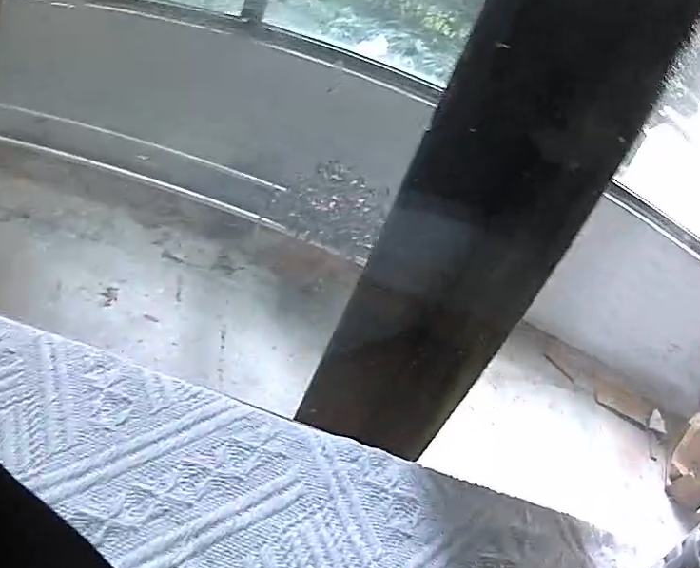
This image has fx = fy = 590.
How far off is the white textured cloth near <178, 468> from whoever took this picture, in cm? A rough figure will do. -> About 13 cm
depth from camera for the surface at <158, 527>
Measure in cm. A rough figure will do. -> About 11 cm
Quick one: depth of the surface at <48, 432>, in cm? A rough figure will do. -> About 12 cm
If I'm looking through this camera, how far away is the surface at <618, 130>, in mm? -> About 190 mm
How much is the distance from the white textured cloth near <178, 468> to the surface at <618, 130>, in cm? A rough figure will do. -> About 18 cm
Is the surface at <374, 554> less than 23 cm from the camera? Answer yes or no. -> Yes
